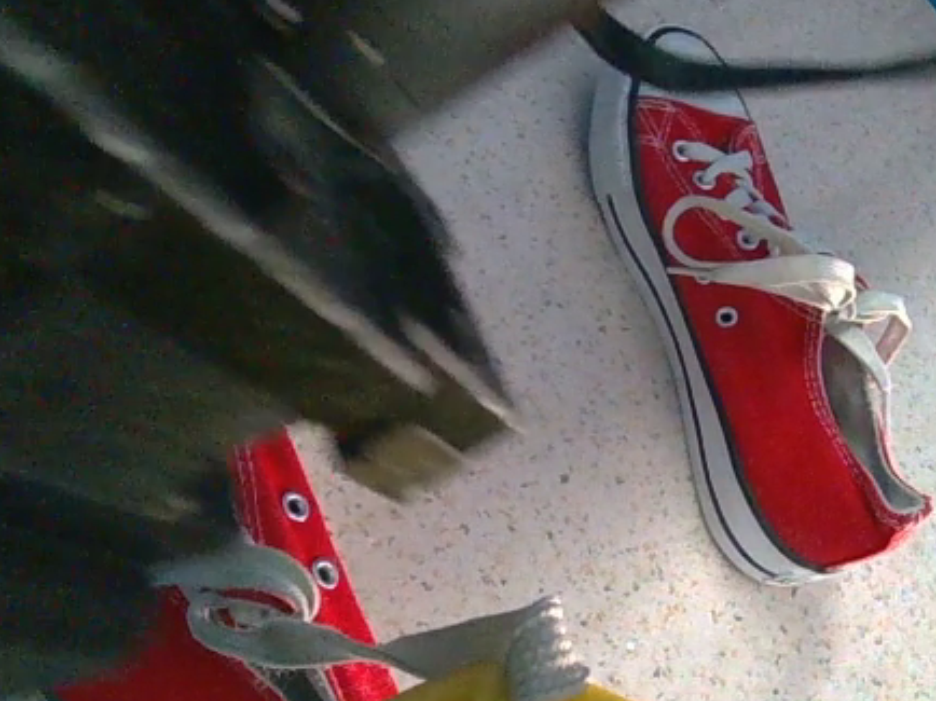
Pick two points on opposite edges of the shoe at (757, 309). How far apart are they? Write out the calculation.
True size ≈ 7.9 cm
Edge pixels: (665, 340), (857, 276)
Size in pixels = sqrt((857 - 665)^2 + (340 - 276)^2) = 202 px
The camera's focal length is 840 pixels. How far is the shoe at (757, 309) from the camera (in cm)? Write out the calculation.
Distance from the camera = focal length * true size / size in pixels = 840 * 7.9 / 202 = 32.9 cm
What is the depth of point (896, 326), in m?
0.32
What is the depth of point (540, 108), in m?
0.38
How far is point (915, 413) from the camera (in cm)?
42.2
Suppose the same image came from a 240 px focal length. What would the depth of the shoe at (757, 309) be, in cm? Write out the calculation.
Distance from the camera = focal length * true size / size in pixels = 240 * 7.9 / 202 = 9.4 cm
